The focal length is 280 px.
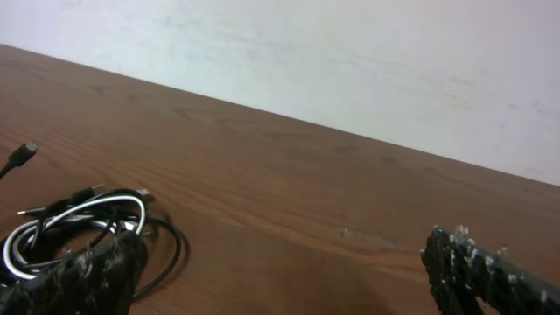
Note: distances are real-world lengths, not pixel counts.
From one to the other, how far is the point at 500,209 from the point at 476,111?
0.625 feet

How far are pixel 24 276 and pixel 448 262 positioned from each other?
0.269 meters

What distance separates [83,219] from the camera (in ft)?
0.914

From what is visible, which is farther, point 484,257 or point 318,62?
point 318,62

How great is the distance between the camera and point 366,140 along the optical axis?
1.934 feet

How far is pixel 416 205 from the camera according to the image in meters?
0.424

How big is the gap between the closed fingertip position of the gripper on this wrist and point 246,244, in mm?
229

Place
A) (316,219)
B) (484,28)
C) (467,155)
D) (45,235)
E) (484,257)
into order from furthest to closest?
(467,155)
(484,28)
(316,219)
(45,235)
(484,257)

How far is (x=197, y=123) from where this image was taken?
53.5 centimetres

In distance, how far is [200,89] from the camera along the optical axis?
0.651 meters

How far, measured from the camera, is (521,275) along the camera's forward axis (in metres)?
0.063

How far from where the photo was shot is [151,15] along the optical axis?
599 mm

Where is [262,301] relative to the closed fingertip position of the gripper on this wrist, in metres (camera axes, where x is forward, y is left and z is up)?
(0.164, 0.013, -0.098)

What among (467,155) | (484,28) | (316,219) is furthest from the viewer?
(467,155)

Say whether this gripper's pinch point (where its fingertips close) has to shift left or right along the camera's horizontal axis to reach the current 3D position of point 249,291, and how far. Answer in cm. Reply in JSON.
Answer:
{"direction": "left", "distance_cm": 2.6}

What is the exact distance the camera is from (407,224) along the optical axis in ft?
1.256

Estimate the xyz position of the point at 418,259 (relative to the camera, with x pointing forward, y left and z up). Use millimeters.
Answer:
(332, -166, -121)

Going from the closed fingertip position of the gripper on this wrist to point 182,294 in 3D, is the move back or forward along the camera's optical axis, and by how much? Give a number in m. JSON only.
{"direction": "forward", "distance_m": 0.158}

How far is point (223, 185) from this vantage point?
0.390 meters

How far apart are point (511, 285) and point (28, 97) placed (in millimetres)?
696

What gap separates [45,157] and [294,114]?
17.22 inches

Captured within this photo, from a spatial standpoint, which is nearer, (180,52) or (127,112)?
(127,112)

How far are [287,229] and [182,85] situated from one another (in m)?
0.467

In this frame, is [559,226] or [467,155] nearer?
[559,226]

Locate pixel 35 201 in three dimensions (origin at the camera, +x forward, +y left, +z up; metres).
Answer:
(0.314, 0.271, -0.051)

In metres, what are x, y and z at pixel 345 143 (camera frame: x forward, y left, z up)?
(0.565, -0.135, 0.026)

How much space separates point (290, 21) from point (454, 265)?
542mm
